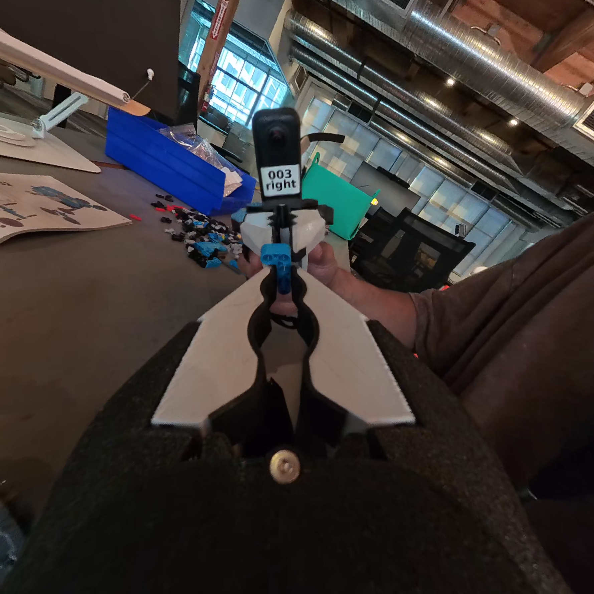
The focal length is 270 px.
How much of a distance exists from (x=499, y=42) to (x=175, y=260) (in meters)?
4.63

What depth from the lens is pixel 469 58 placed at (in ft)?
9.09

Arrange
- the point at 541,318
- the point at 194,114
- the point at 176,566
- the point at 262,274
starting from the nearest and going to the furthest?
the point at 176,566 → the point at 262,274 → the point at 541,318 → the point at 194,114

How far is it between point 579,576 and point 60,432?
13.50 inches

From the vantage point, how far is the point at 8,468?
0.406ft

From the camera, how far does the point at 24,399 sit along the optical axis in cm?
14.8

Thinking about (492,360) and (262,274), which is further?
(492,360)

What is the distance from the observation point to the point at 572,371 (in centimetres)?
25.8

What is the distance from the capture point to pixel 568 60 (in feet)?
9.74

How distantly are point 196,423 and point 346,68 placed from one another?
20.519 ft

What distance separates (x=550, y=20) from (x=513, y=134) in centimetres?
165.6

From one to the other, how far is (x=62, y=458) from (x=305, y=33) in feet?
20.79

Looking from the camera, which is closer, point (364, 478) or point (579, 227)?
point (364, 478)

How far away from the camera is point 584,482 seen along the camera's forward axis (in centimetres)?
21.9

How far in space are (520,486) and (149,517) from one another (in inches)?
12.87

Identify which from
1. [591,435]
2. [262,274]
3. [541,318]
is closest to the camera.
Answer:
[262,274]

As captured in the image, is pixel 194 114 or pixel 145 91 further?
pixel 194 114

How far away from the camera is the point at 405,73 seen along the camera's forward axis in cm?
429.4

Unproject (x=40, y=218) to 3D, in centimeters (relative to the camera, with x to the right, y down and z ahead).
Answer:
(-26.4, -8.1, 26.6)

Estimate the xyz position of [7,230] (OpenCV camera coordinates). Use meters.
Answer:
(-0.255, -0.059, 0.226)

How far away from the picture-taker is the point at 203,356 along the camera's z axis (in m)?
0.08

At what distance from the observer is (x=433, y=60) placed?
304.1 centimetres

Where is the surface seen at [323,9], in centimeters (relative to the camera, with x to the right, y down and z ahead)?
(39.9, -452.1, 415.3)
